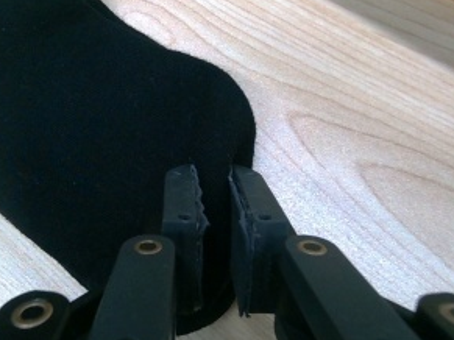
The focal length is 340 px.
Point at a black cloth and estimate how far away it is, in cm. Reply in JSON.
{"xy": [52, 105], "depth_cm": 11.5}
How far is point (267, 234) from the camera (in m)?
0.069
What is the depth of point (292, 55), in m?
0.125
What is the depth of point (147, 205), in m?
0.100
